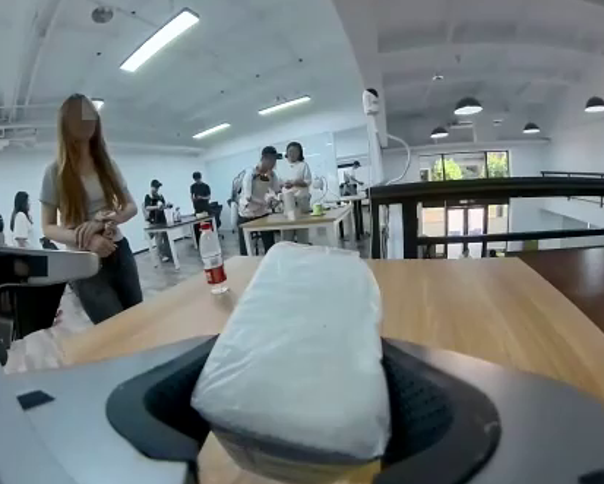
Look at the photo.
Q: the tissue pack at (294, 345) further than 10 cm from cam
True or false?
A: False
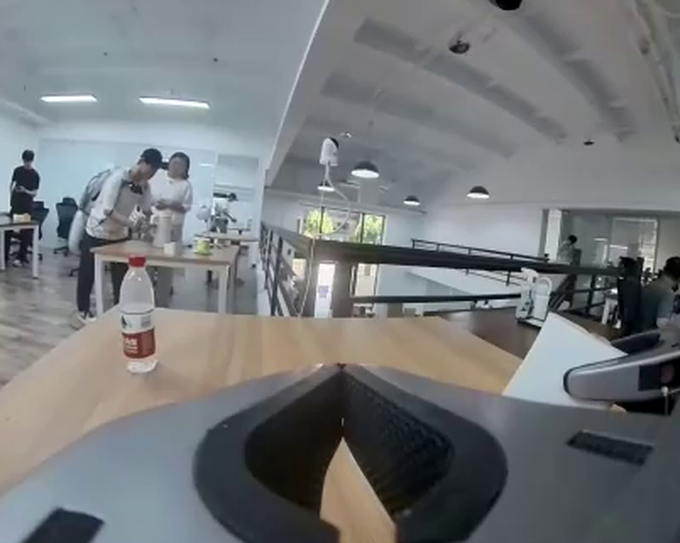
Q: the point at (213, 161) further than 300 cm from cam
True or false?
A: True
